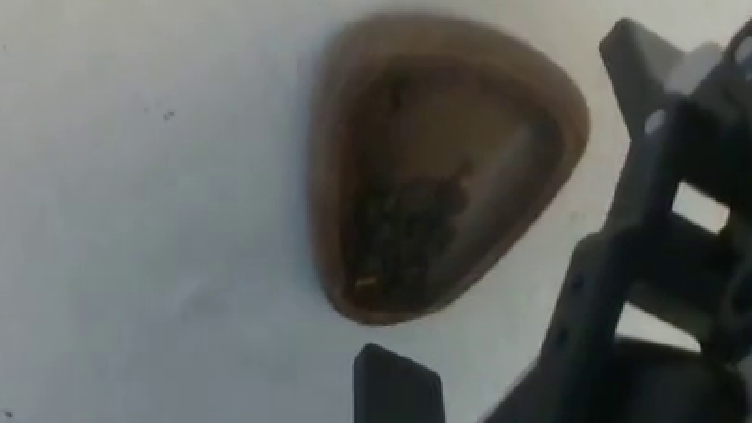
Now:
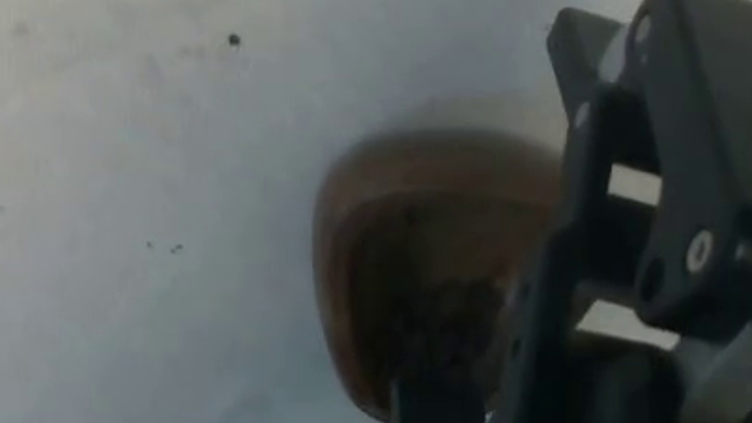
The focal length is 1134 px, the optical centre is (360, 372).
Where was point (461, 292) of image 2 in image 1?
[429, 190]
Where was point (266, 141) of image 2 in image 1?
[274, 7]
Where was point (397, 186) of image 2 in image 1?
[404, 47]
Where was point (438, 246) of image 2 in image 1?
[416, 137]
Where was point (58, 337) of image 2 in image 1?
[31, 202]
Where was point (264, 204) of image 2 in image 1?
[261, 76]
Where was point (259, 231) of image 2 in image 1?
[250, 104]
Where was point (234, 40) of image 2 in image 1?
out of view
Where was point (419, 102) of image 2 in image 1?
out of view
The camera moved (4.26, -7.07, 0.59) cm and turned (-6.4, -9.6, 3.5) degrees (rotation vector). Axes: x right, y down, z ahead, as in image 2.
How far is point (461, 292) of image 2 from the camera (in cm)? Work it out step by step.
Same point in image 1: (429, 190)
Lens distortion: small
Without the rotation = (429, 190) rotated by (6.4, 9.6, -3.5) degrees = (612, 41)
Shift in y = 41 - 292 = -251 px
Pixels from centre = 41 - 372 = -331 px
Depth = (focal length * move down - pixels from centre * move ahead) / shift = (1134 * (-7.07) - (-331) * 0.59) / (-251) = (-8017.38 - (-195.29)) / (-251) = -7822.09 / (-251) = 31.2 cm
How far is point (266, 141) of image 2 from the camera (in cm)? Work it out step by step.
Same point in image 1: (274, 7)
Lens distortion: small
Without the rotation = (274, 7) rotated by (6.4, 9.6, -3.5) degrees = (438, -138)
Shift in y = -138 - 141 = -279 px
Pixels from centre = -138 - 372 = -510 px
Depth = (focal length * move down - pixels from centre * move ahead) / shift = (1134 * (-7.07) - (-510) * 0.59) / (-279) = (-8017.38 - (-300.9)) / (-279) = -7716.48 / (-279) = 27.7 cm
